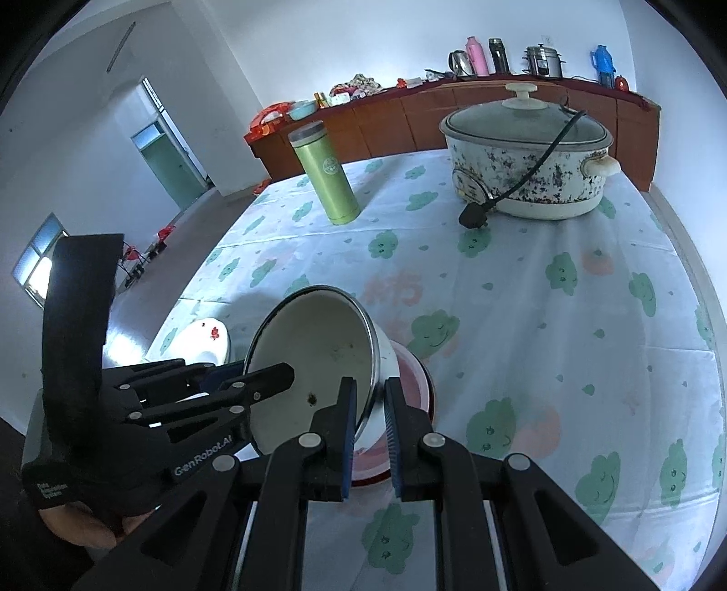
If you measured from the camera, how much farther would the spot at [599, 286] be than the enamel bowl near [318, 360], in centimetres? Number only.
6.5
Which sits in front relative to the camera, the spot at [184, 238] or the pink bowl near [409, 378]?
pink bowl near [409, 378]
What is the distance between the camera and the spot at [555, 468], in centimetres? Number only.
15.9
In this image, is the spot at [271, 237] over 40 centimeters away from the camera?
yes
